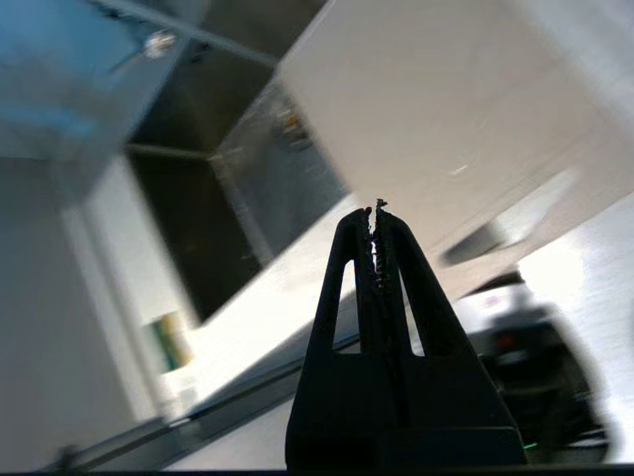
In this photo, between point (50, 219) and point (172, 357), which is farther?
point (50, 219)

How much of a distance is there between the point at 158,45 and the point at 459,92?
0.512 meters

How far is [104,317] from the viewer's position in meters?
0.844

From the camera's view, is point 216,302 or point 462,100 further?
point 216,302

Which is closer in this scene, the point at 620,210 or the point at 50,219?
the point at 620,210

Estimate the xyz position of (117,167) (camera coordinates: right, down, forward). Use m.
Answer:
(-0.414, -0.146, 0.894)

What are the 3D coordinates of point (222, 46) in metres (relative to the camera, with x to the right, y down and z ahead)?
(-0.167, -0.340, 0.760)

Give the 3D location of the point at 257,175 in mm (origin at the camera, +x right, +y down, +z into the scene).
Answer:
(-133, -140, 959)

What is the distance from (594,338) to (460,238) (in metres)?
0.152

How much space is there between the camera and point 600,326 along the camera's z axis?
1.206 feet

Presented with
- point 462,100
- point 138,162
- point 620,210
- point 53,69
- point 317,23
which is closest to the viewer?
point 620,210

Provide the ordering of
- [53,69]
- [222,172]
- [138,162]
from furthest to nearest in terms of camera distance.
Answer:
1. [222,172]
2. [138,162]
3. [53,69]

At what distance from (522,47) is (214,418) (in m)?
0.711

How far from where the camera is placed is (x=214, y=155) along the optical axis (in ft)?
3.373

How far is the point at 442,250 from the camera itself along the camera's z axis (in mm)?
459

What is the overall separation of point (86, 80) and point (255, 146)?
1.140 feet

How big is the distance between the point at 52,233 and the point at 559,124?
915 mm

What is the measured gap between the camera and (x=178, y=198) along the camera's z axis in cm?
90.3

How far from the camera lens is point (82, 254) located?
2.923ft

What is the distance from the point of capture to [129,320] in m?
0.838

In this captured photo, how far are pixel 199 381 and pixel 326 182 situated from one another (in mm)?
417

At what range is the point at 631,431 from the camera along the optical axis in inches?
13.88

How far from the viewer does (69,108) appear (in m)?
0.862
